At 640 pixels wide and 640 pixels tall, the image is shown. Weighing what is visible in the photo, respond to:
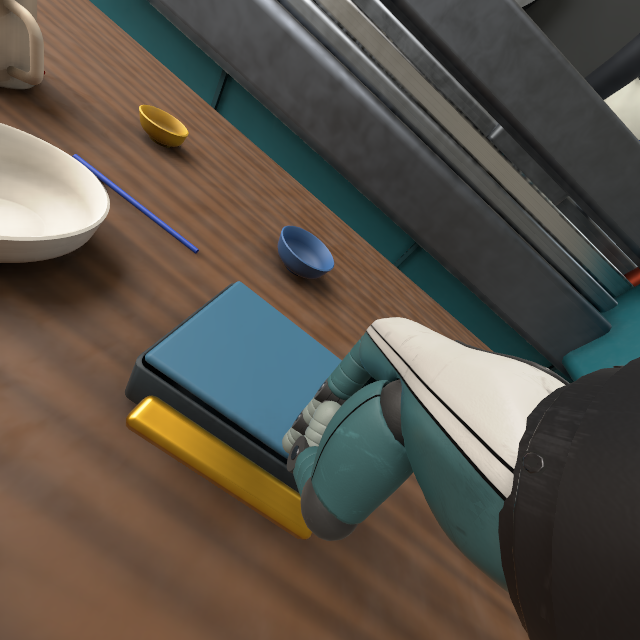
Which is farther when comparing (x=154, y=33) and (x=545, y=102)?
(x=154, y=33)

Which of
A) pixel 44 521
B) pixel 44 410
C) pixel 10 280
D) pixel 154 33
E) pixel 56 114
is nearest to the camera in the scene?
pixel 44 521

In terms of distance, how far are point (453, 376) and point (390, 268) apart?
710mm

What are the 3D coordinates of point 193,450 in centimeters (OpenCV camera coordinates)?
(-7.2, 7.4, 15.8)

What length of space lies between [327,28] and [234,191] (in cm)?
74.0

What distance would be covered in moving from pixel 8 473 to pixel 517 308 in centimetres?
123.9

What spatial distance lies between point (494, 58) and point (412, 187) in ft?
1.137

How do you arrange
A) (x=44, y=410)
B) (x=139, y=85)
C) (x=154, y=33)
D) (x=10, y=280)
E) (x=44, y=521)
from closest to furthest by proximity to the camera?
(x=44, y=521) → (x=44, y=410) → (x=10, y=280) → (x=139, y=85) → (x=154, y=33)

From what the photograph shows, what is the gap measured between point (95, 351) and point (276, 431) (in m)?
0.156

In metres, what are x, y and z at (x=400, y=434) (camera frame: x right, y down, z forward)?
(0.023, 0.033, 0.081)

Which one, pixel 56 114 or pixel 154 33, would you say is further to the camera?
pixel 154 33

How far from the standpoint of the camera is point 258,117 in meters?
1.008

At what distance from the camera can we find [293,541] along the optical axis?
220 millimetres

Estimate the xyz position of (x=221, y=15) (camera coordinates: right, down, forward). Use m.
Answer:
(-0.285, -0.880, 0.808)

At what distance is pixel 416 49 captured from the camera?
3.295ft

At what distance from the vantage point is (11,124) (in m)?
0.305

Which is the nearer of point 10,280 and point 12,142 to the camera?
point 10,280

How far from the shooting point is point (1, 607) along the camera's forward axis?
0.132m

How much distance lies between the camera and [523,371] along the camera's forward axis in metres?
0.065

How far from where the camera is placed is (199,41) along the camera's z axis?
859 millimetres

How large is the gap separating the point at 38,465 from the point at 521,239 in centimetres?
116.6

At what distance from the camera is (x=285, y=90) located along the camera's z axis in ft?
2.821

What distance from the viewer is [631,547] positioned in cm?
3.0
